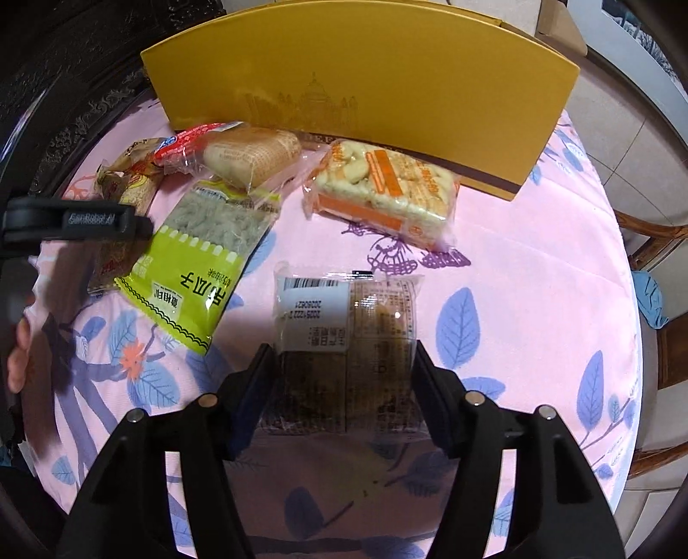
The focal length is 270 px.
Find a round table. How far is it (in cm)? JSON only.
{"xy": [537, 267], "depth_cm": 14.1}
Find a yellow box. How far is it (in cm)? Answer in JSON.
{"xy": [365, 86], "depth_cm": 12.8}
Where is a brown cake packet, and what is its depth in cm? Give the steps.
Position in the image: (348, 340)
Opposite edges: (279, 358), (412, 358)
Span in pixels = 412 - 279 = 133 px
Actual span: about 5.5 cm
Distance = focal length * actual span / span in pixels = 270 * 5.5 / 133 = 11.2 cm
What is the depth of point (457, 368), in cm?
11.9
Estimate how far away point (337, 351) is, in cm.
10.4
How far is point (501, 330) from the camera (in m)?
0.13
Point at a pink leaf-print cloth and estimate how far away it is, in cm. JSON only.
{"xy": [507, 301], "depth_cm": 13.3}
